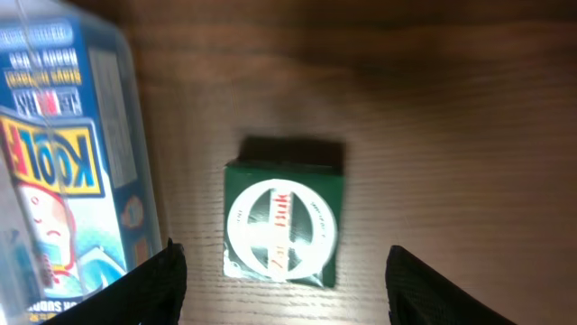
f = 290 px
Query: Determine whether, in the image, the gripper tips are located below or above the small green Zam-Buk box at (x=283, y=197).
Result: below
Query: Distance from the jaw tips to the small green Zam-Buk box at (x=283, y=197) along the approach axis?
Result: 5.5 cm
